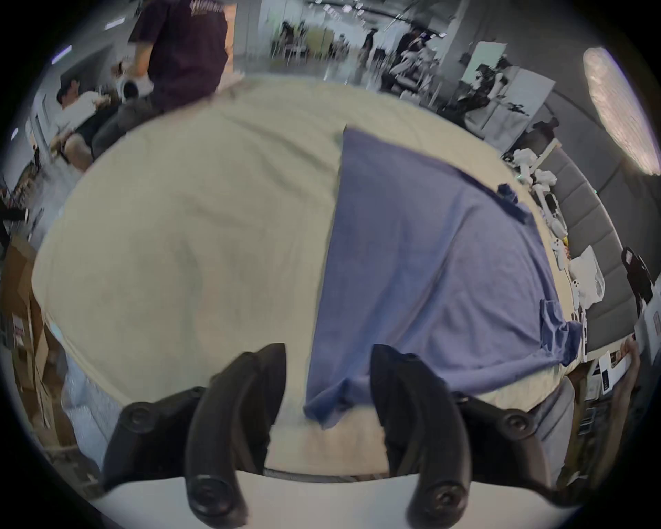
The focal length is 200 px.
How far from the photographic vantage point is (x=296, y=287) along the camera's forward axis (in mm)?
186

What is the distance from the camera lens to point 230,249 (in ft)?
0.621

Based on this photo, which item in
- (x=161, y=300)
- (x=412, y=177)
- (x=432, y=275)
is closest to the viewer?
(x=161, y=300)

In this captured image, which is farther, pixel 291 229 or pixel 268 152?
pixel 268 152

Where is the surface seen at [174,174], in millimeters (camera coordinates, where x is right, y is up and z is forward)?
(-250, 145, 223)

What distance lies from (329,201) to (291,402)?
0.227 metres

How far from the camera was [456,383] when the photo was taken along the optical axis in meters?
0.177

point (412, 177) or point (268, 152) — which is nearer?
point (268, 152)

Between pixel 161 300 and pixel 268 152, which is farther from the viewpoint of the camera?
pixel 268 152

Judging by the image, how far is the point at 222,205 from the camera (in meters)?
0.211

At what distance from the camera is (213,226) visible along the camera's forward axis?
19.7cm

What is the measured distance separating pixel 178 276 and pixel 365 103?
27.17 inches

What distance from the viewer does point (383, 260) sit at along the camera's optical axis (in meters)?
0.218

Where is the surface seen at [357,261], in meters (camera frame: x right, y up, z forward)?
(0.029, 0.004, 0.212)

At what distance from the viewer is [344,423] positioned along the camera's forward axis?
14.3cm

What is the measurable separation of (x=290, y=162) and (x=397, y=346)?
0.939ft

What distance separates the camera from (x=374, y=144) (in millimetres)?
339

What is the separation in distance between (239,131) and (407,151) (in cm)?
35.2

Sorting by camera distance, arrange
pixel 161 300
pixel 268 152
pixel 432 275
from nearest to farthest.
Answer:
pixel 161 300 < pixel 432 275 < pixel 268 152

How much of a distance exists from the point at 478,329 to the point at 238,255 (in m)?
0.312

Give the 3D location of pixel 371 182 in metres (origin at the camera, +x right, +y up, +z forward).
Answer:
(0.061, 0.127, 0.276)

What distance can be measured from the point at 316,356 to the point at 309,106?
54.2 cm

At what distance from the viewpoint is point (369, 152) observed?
318 millimetres
